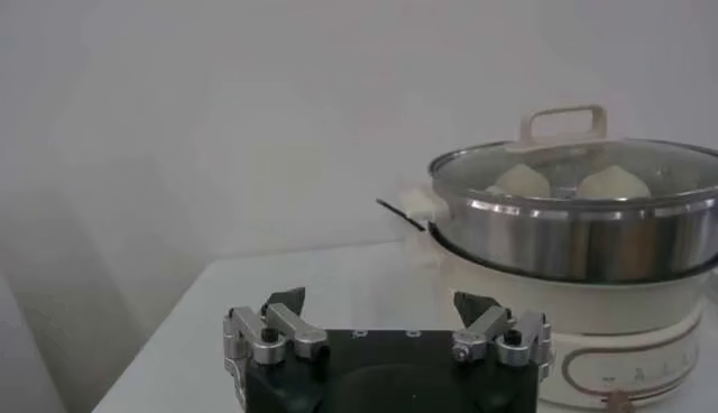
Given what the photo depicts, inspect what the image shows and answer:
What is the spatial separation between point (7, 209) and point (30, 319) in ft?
0.83

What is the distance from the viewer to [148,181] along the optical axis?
70.8 centimetres

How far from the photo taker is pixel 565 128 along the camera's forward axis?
69.9 cm

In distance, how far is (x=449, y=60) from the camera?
651mm

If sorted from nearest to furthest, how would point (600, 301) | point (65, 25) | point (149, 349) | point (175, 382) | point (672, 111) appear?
point (600, 301)
point (175, 382)
point (149, 349)
point (65, 25)
point (672, 111)

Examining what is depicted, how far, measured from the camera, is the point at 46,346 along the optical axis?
0.82 meters

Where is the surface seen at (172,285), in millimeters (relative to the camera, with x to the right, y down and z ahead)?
(-401, 164, 780)

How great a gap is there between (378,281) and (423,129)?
0.956 ft

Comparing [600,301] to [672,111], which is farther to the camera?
[672,111]

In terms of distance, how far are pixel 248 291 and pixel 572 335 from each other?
484 mm

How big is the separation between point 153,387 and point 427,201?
1.284ft

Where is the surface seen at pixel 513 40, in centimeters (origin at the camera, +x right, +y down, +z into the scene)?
(26.7, -29.2, 64.2)

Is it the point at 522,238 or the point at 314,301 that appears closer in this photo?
the point at 522,238

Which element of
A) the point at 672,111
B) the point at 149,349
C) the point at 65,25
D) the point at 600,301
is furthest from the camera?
the point at 672,111

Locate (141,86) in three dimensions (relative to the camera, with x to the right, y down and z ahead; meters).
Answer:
(-0.391, -0.216, 0.653)

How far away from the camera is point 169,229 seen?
29.15 inches

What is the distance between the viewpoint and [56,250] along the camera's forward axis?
2.449ft

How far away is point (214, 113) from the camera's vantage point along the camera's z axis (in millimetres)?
672

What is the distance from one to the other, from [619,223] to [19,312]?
880 mm

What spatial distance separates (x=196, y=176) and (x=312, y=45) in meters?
0.33

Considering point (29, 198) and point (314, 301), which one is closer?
point (314, 301)

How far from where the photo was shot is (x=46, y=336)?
81.0 cm

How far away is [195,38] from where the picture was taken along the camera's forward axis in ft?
2.06
